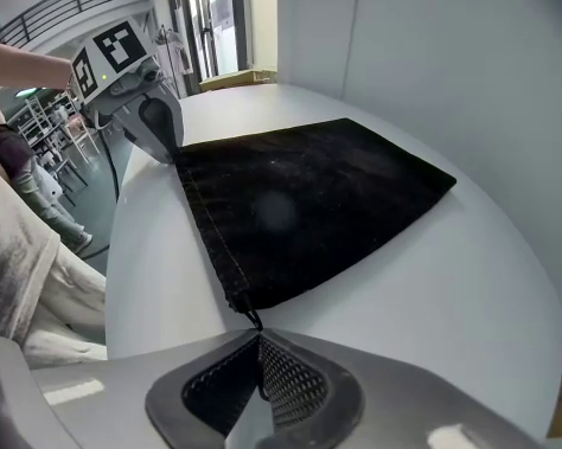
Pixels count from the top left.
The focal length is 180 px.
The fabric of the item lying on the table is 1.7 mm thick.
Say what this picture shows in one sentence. It shows two grippers at the corners of a black cloth bag lying on a white table.
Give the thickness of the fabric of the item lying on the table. 1.7 mm
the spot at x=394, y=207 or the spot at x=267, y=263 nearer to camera the spot at x=267, y=263
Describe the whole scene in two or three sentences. A black fabric drawstring bag lies flat on a white table, with a gripper at the bottom of the view by one corner of it. Another gripper, with black-and-white square markers on top, is at another corner, and a person's arm reaches in beside it. A person in light-coloured clothes is at the left, with an indoor room behind.
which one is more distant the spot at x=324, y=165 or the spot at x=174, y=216 the spot at x=324, y=165
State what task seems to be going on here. Two grippers seem to be pulling the drawstrings of a black cloth bag.
